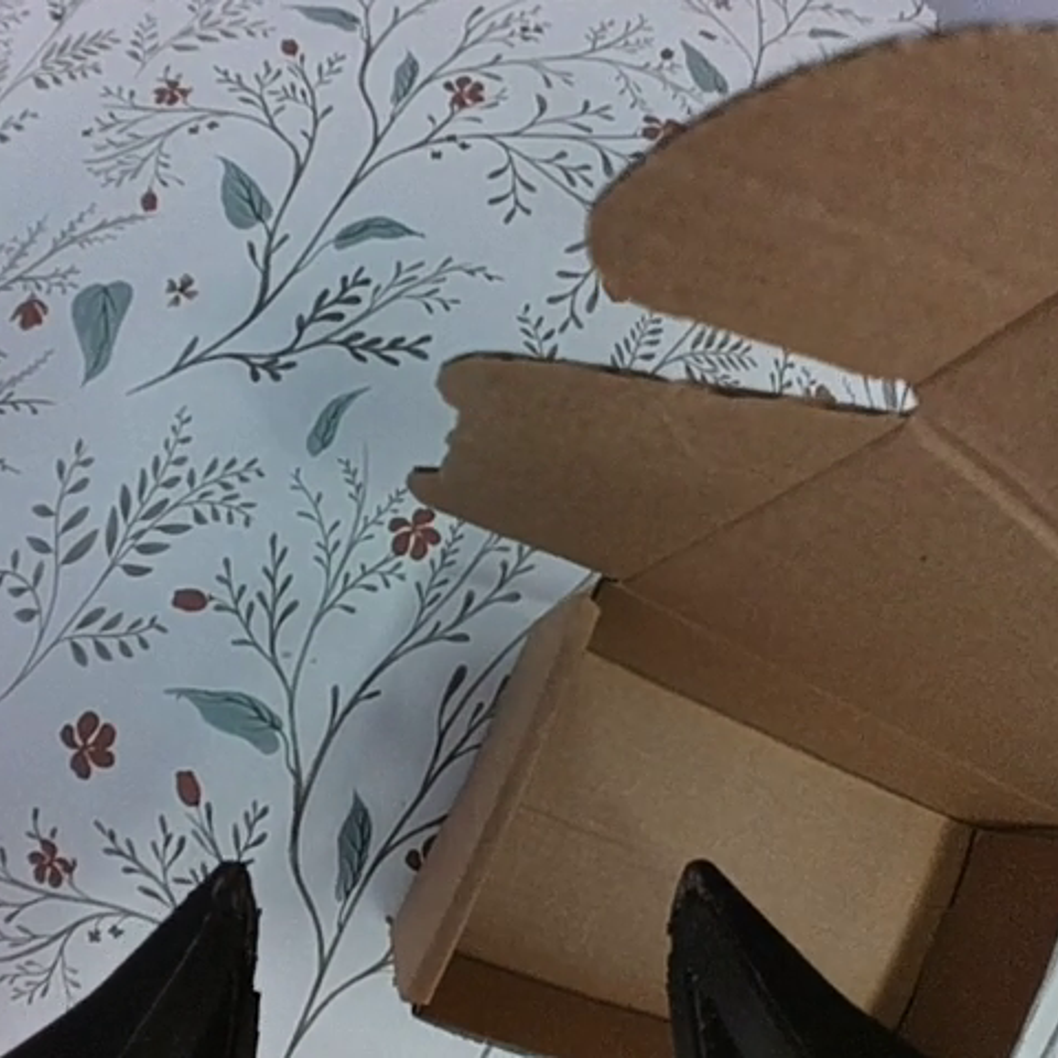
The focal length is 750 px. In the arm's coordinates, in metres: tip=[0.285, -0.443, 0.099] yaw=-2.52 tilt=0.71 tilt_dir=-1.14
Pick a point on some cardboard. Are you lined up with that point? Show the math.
Cardboard: pixel (862, 666)
Going straight down, the gripper lands at: (406, 815)
Error right in the picture ≈ 0.079 m
Error up in the picture ≈ 0.033 m
Picture right, in the arm's axes = (cos(yaw), sin(yaw)) = (cos(-2.52), sin(-2.52)) = (-0.813, -0.582)
Picture up, in the arm's axes = (-sin(yaw), cos(yaw)) = (0.582, -0.813)
Move = error right × picture right + error up × picture up = 0.079 × (-0.813, -0.582) + 0.033 × (0.582, -0.813) = (-0.045, -0.073) m
Goal = tip + move = (0.285, -0.443) + (-0.045, -0.073) = (0.240, -0.516) m
Distance to move = √((-0.045)² + (-0.073)²) = 0.086 m
Lined up (within 0.02 m)? 0.086 ≥ 0.02, so no
